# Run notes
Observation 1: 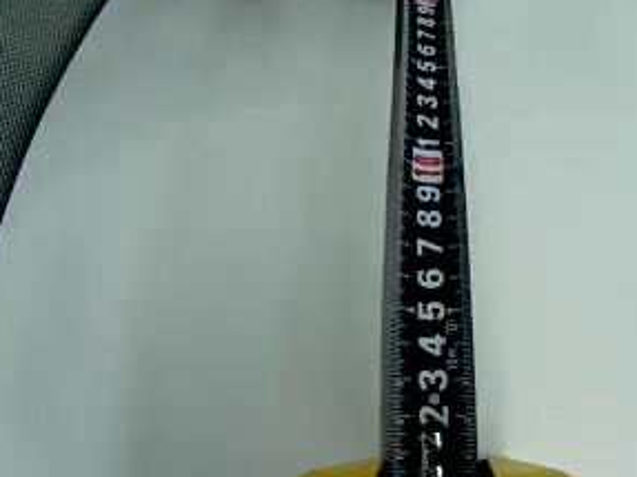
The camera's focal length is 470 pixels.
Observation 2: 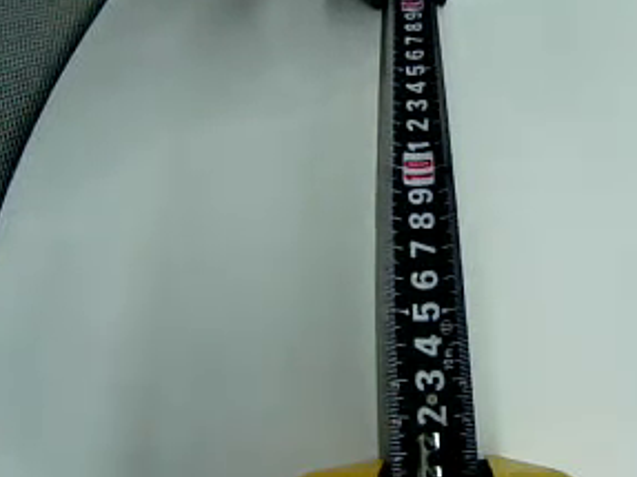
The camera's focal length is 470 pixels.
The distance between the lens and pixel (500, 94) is 18 centimeters.
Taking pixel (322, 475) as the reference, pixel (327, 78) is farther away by 11 centimeters.
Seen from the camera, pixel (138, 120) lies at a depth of 22 centimeters.
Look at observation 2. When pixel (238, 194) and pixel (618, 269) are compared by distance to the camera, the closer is pixel (618, 269).
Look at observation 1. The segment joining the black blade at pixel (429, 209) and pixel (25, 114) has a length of 27 centimeters.
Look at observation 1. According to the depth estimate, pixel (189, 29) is 24 centimeters from the camera.
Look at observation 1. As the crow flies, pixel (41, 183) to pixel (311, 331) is 17 centimeters.
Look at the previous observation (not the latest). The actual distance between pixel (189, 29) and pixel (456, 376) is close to 22 centimeters.
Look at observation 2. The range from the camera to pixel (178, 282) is 17 centimeters.
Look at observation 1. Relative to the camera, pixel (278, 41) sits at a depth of 21 centimeters.
